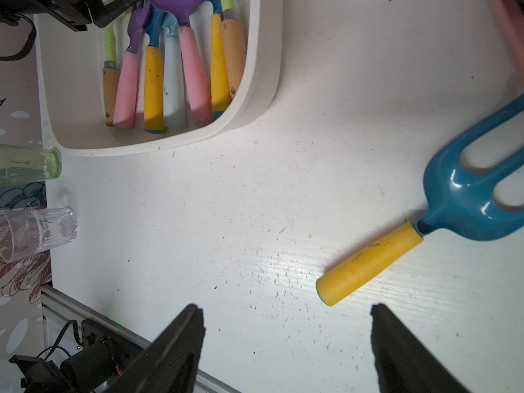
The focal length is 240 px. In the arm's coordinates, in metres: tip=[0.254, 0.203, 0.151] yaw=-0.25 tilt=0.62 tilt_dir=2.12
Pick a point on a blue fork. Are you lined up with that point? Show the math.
Blue fork: at (464, 210)
Where the gripper would land if lowered straight down: (353, 233)
Offset right in the image ≈ 0.083 m
Offset up in the image ≈ 0.027 m
Image right, in the arm's axes = (cos(yaw), sin(yaw)) = (cos(-0.25), sin(-0.25)) = (0.969, -0.247)
Image up, in the arm's axes = (-sin(yaw), cos(yaw)) = (0.247, 0.969)
Move = offset right × image right + offset up × image up = 0.083 × (0.969, -0.247) + 0.027 × (0.247, 0.969) = (0.087, 0.006) m
Target = tip + move = (0.254, 0.203) + (0.087, 0.006) = (0.341, 0.209) m
Length of the move = √(0.087² + 0.006²) = 0.087 m
Lined up (within 0.02 m)? 0.087 ≥ 0.02, so no
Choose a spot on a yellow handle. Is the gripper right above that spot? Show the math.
Yellow handle: at (355, 271)
Where the gripper would land if lowered straight down: (353, 233)
Offset right in the image ≈ 0.007 m
Offset up in the image ≈ -0.026 m
Image right, in the arm's axes = (cos(yaw), sin(yaw)) = (cos(-0.25), sin(-0.25)) = (0.969, -0.247)
Image up, in the arm's axes = (-sin(yaw), cos(yaw)) = (0.247, 0.969)
Move = offset right × image right + offset up × image up = 0.007 × (0.969, -0.247) + (-0.026) × (0.247, 0.969) = (0.000, -0.027) m
Target = tip + move = (0.254, 0.203) + (0.000, -0.027) = (0.254, 0.176) m
Length of the move = √(0.000² + (-0.027)²) = 0.027 m
Lined up (within 0.02 m)? 0.027 ≥ 0.02, so no
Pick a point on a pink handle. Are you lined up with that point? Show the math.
Pink handle: at (128, 84)
Where the gripper would land if lowered straight down: (353, 233)
Offset right in the image ≈ -0.306 m
Offset up in the image ≈ 0.165 m
Image right, in the arm's axes = (cos(yaw), sin(yaw)) = (cos(-0.25), sin(-0.25)) = (0.969, -0.247)
Image up, in the arm's axes = (-sin(yaw), cos(yaw)) = (0.247, 0.969)
Move = offset right × image right + offset up × image up = -0.306 × (0.969, -0.247) + 0.165 × (0.247, 0.969) = (-0.256, 0.235) m
Target = tip + move = (0.254, 0.203) + (-0.256, 0.235) = (-0.002, 0.438) m
Length of the move = √((-0.256)² + 0.235²) = 0.348 m
Lined up (within 0.02 m)? 0.348 ≥ 0.02, so no
